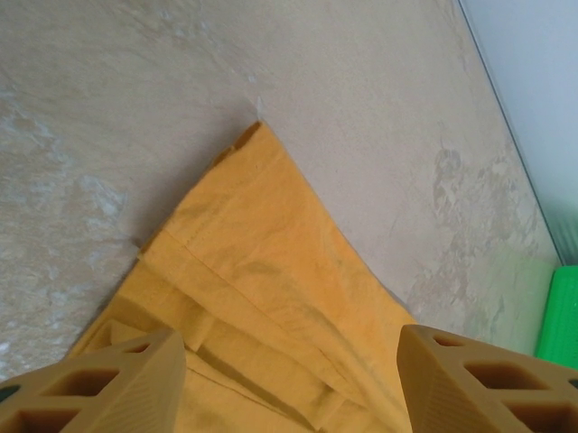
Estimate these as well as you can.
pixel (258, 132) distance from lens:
7.3 inches
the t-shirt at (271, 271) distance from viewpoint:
8.0 inches
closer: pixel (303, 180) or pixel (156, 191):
pixel (156, 191)
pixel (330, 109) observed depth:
9.7 inches
